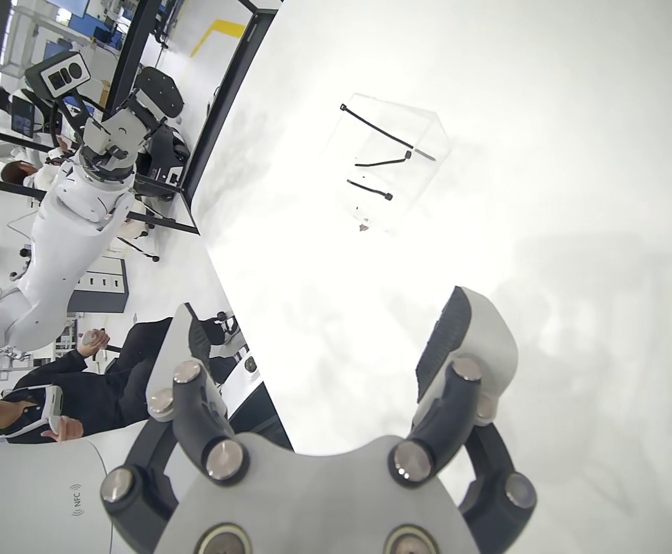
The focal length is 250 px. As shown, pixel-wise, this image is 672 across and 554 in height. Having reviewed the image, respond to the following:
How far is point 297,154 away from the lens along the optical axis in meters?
0.338

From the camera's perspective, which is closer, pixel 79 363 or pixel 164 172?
pixel 79 363

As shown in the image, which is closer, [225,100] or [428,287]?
[428,287]

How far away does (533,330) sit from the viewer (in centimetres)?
15.9

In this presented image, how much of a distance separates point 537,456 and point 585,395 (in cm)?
5.0

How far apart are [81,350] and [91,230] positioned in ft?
3.277

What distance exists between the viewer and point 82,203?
36.2cm

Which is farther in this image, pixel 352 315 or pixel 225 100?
pixel 225 100

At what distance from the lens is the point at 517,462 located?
0.154 metres

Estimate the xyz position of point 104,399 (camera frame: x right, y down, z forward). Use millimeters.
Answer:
(-921, 546, 971)

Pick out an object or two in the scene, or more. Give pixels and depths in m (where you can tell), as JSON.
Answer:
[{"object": "clear plastic sheet", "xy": [420, 126]}, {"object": "small grey scrap", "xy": [363, 226], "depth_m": 0.257}, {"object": "zip ties", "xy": [378, 129]}]

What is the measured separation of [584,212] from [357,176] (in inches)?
7.43

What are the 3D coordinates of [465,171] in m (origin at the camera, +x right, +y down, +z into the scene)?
(0.107, -0.075, 0.198)

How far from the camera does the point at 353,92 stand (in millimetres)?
284

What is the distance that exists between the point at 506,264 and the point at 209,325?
128.2cm

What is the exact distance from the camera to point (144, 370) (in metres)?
0.915

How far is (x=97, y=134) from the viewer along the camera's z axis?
30.0 centimetres

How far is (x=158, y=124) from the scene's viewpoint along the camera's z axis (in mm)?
325
